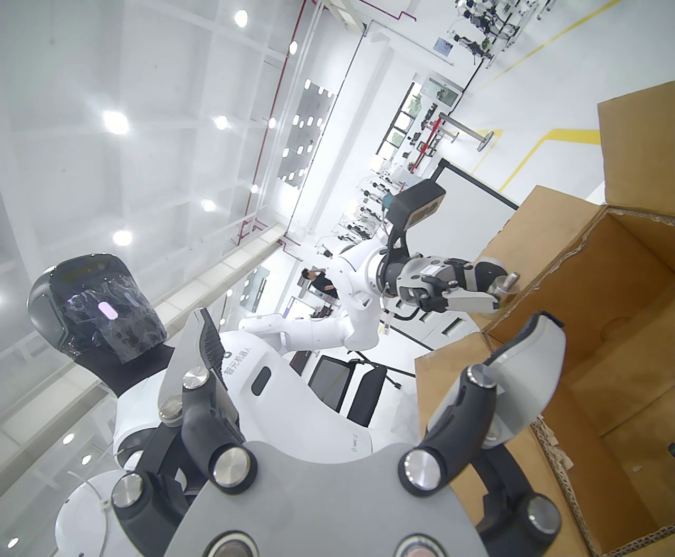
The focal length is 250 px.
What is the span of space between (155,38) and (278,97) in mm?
2537

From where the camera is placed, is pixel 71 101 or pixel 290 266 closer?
pixel 71 101

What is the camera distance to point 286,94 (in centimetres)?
491.5

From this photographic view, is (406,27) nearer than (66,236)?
No

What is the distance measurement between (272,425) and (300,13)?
6383 mm

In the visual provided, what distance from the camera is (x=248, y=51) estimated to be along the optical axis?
153.83 inches

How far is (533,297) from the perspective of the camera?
1.178ft

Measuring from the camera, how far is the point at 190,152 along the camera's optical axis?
392.1 centimetres

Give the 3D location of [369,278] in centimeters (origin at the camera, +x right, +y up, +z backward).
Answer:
(5.8, 0.3, -41.4)

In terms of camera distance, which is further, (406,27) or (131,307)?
(406,27)

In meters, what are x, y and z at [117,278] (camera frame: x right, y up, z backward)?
(-0.384, 0.007, -0.456)

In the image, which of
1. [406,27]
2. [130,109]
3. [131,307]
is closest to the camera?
[131,307]

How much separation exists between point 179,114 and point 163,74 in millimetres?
512

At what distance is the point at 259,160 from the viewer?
17.391ft

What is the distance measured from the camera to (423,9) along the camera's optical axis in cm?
412.6

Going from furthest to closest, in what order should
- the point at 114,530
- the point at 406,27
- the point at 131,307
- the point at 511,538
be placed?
the point at 406,27
the point at 131,307
the point at 114,530
the point at 511,538

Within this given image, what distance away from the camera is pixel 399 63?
457.5 cm

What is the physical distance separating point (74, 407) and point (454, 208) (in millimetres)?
4352

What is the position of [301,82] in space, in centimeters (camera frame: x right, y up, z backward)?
(-61.4, 397.4, -497.4)

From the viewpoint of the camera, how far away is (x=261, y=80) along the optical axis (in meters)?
4.418

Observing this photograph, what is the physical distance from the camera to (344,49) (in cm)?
465.9

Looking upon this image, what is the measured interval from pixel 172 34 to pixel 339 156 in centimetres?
332.0

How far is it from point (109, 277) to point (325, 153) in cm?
573.2
